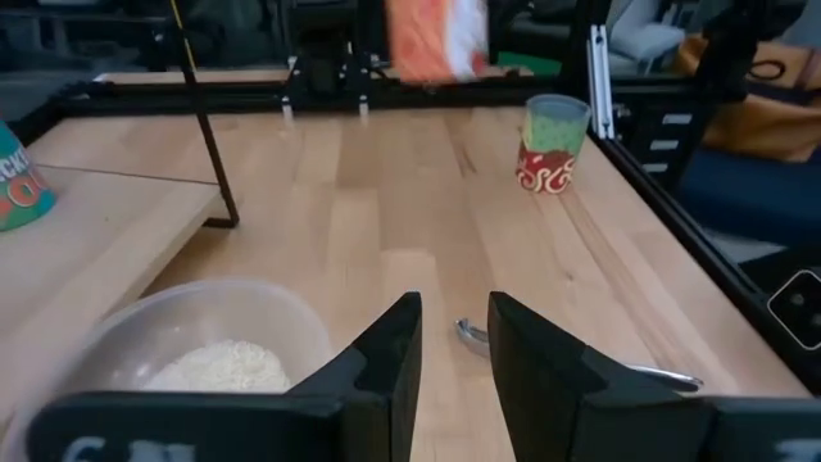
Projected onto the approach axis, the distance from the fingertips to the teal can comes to 21.1 centimeters.
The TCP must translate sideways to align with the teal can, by 31.0 centimeters left.
